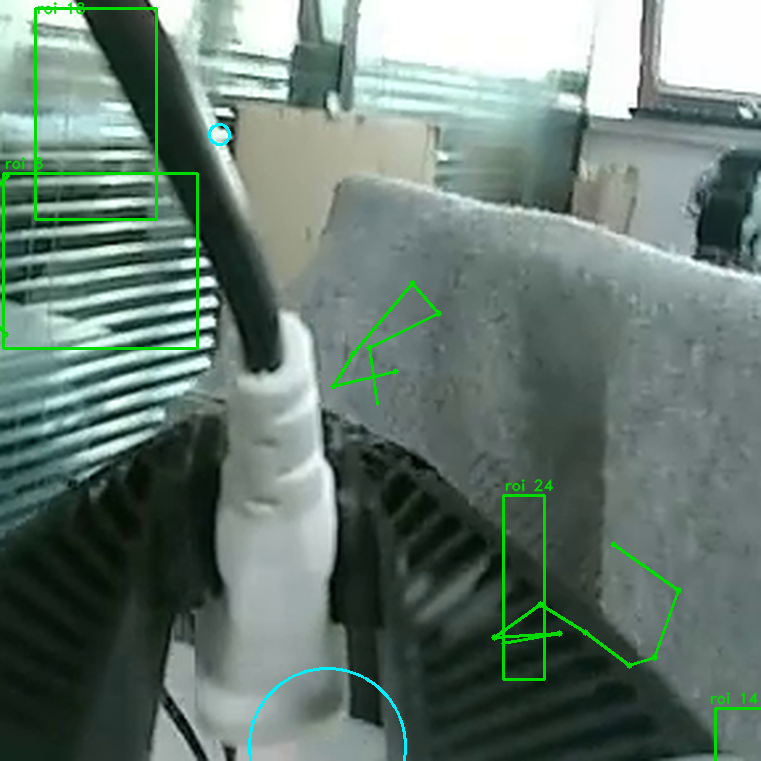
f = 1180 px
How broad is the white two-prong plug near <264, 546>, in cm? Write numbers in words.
One centimetre.
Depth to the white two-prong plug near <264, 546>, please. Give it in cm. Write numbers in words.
Twelve centimetres.
